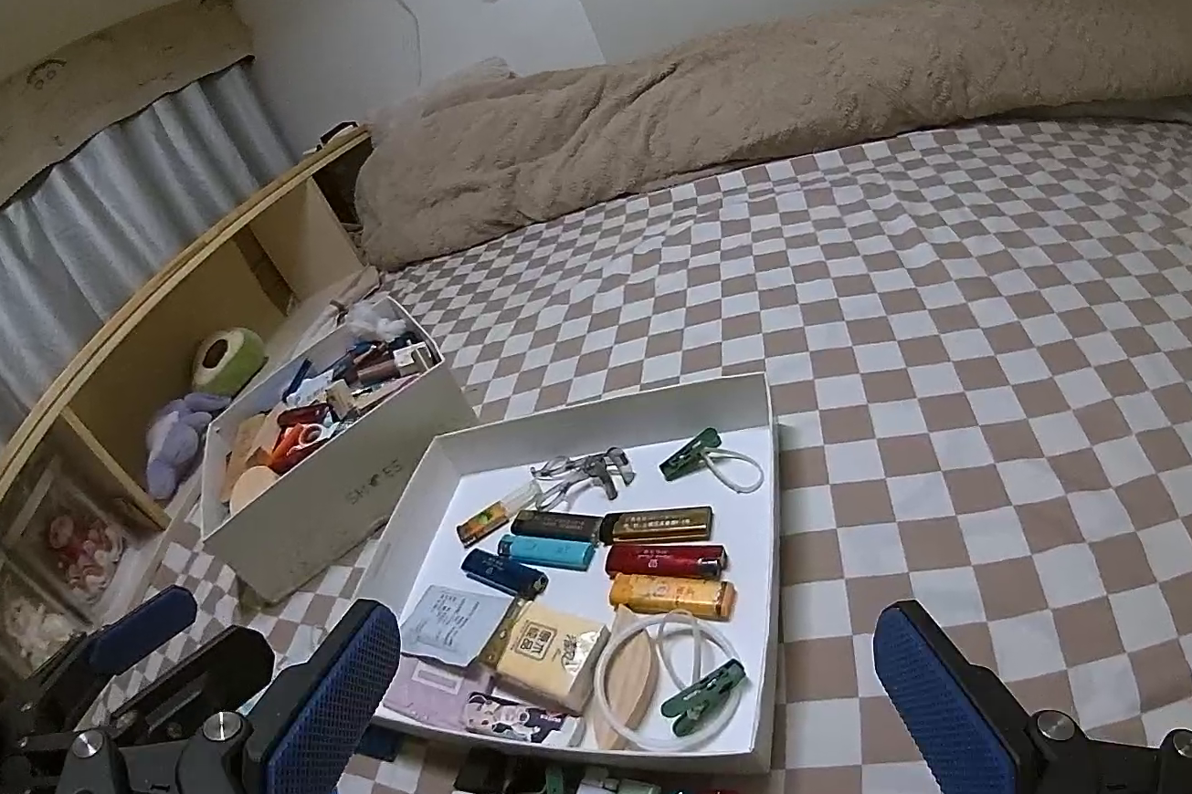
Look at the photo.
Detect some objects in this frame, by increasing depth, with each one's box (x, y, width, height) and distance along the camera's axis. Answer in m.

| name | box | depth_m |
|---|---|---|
| green clip | [660, 659, 86, 78] | 0.266 |
| wooden comb | [590, 607, 68, 143] | 0.298 |
| lighter | [608, 573, 127, 48] | 0.324 |
| lighter | [605, 543, 123, 36] | 0.345 |
| lighter | [600, 506, 113, 37] | 0.370 |
| lighter | [461, 549, 87, 50] | 0.390 |
| lighter | [499, 535, 97, 36] | 0.390 |
| lighter | [511, 510, 91, 32] | 0.413 |
| green clip | [659, 427, 63, 54] | 0.415 |
| lighter | [456, 480, 85, 67] | 0.451 |
| purple plush toy | [146, 392, 85, 111] | 0.681 |

